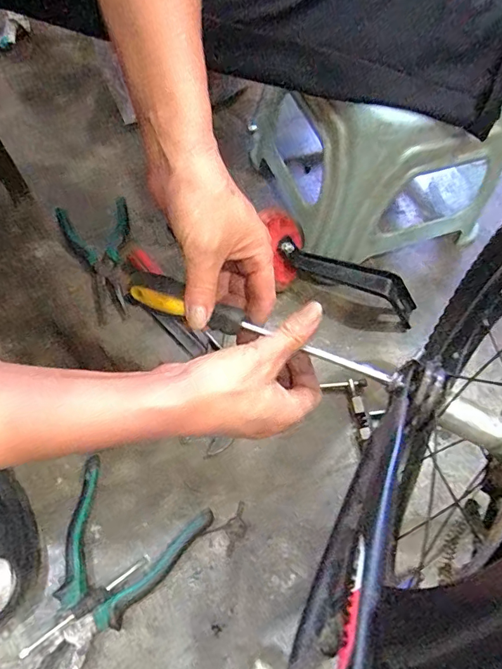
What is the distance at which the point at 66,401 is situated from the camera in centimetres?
26.7

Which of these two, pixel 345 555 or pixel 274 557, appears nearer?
pixel 345 555

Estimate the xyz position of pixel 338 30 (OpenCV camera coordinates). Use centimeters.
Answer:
(8.9, -30.8, 44.9)

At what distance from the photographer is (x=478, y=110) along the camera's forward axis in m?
0.45

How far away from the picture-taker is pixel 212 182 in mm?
321

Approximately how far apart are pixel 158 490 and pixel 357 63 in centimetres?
49.0

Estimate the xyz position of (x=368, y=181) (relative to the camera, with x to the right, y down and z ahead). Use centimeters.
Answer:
(13.0, -17.0, 49.4)

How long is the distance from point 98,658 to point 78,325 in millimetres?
344

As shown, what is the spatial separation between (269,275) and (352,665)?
0.25 meters

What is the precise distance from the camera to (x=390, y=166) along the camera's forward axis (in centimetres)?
48.0

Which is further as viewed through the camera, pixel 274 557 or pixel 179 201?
pixel 274 557

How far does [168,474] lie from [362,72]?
46.8 cm

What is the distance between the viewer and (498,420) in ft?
1.08

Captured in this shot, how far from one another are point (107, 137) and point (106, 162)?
6.6 centimetres

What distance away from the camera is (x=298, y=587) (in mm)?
447

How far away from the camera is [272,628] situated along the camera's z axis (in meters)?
0.43

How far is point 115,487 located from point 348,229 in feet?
1.30

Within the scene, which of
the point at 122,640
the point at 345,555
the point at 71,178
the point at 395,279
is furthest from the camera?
the point at 71,178

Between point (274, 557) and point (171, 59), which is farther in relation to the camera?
point (274, 557)

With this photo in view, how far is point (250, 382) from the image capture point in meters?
0.30

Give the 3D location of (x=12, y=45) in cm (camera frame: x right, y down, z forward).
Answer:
(-40.4, -49.1, 75.7)

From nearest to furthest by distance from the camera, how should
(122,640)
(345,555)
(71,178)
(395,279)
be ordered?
1. (345,555)
2. (122,640)
3. (395,279)
4. (71,178)

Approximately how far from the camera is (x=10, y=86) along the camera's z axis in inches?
28.83
